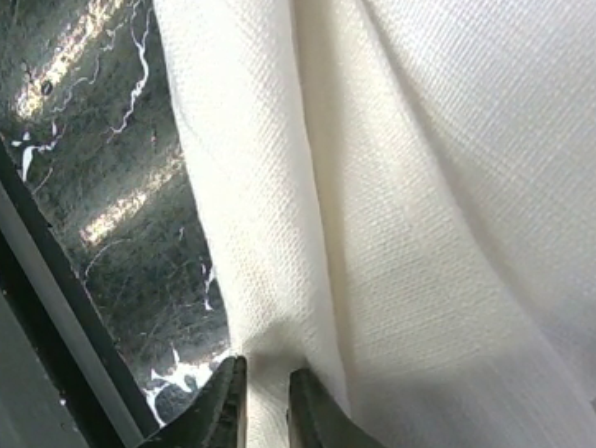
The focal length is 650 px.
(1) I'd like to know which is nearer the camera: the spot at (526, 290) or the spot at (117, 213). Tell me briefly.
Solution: The spot at (526, 290) is closer.
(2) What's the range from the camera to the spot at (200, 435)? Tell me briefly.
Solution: Somewhere near 9.8 centimeters.
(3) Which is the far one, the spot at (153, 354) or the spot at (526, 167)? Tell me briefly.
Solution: The spot at (153, 354) is more distant.
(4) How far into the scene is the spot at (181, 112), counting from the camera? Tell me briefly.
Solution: 14.4 centimeters.
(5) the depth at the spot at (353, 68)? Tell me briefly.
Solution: The spot at (353, 68) sits about 11.9 centimeters away.
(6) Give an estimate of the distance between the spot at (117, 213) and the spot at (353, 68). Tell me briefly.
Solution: approx 8.4 centimeters
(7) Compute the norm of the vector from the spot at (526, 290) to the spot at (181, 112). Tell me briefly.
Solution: Looks like 8.1 centimeters.
